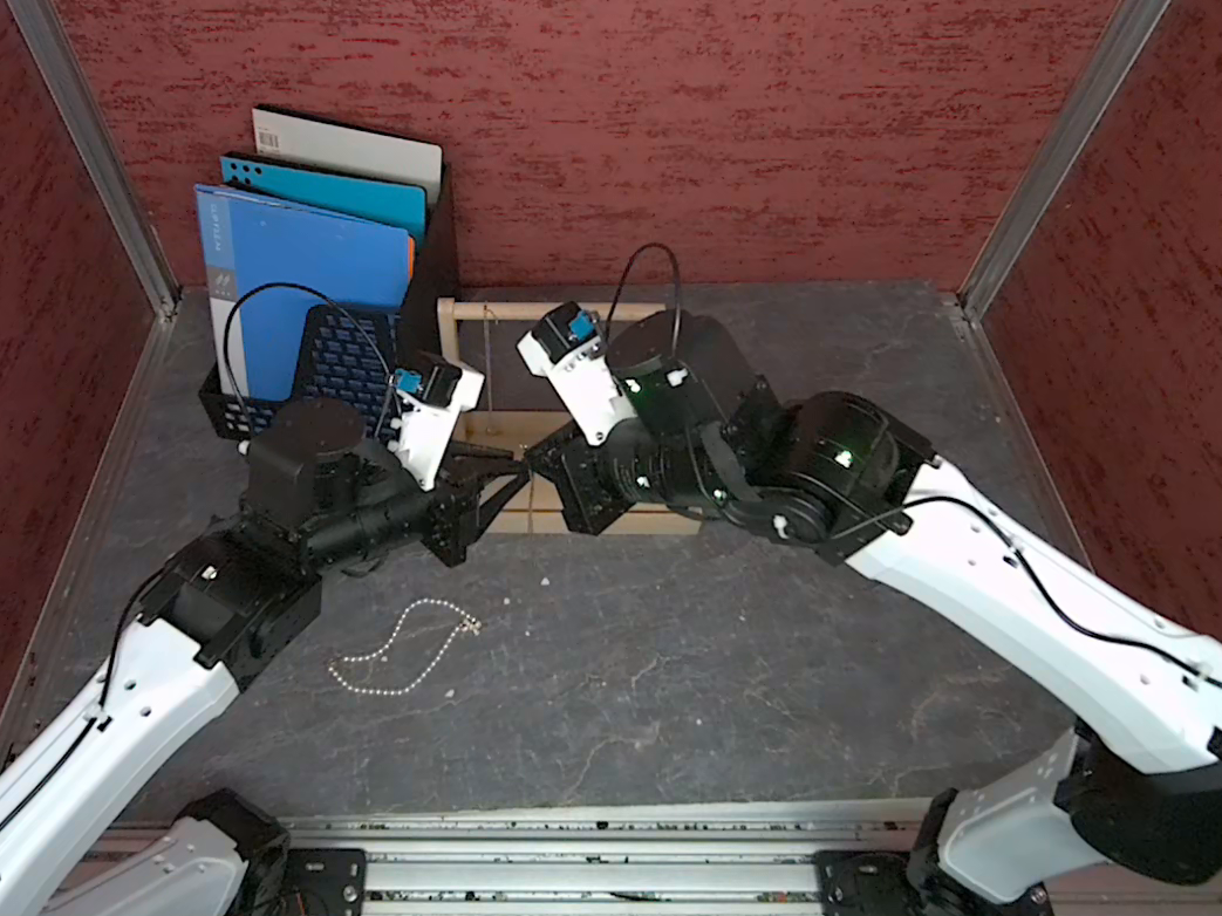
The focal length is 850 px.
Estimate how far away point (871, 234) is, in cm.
119.7
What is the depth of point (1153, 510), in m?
0.920
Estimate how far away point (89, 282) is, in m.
1.068
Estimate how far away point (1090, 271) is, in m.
1.033
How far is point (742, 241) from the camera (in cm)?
120.1
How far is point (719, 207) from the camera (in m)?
1.166
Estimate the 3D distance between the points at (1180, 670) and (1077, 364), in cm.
75.3
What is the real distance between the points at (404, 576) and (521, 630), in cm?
14.4
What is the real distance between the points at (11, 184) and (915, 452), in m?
0.925
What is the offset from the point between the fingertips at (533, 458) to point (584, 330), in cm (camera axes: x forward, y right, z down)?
-11.0, 3.3, -9.4
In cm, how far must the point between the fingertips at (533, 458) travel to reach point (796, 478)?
26.5
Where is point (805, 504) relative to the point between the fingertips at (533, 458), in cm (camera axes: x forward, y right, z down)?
-22.7, 14.0, 0.1
